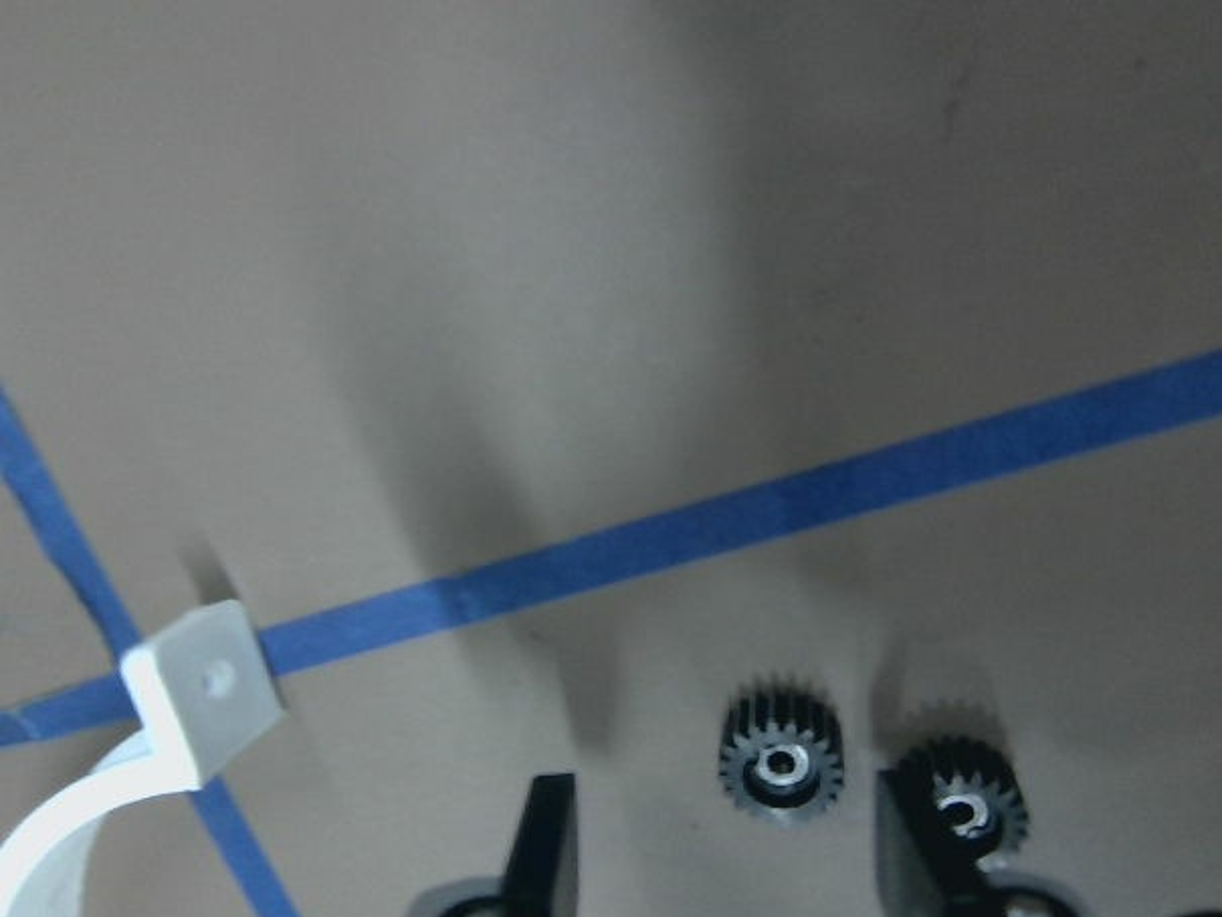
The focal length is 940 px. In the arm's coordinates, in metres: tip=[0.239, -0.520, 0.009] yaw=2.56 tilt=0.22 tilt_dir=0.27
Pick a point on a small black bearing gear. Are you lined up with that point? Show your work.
Small black bearing gear: at (778, 766)
Where the gripper would land: (726, 804)
Offset right in the image ~ 0.009 m
Offset up in the image ~ 0.007 m
Image right, in the arm's axes = (cos(yaw), sin(yaw)) = (cos(2.56), sin(2.56)) = (-0.836, 0.549)
Image up, in the arm's axes = (-sin(yaw), cos(yaw)) = (-0.549, -0.836)
Move = offset right * image right + offset up * image up = 0.009 * (-0.836, 0.549) + 0.007 * (-0.549, -0.836) = (-0.011, -0.001) m
Target = tip + move = (0.239, -0.520) + (-0.011, -0.001) = (0.228, -0.521) m
Length of the move = sqrt((-0.011)**2 + (-0.001)**2) = 0.011 m
Lined up (within 0.02 m)? 0.011 < 0.02, so yes
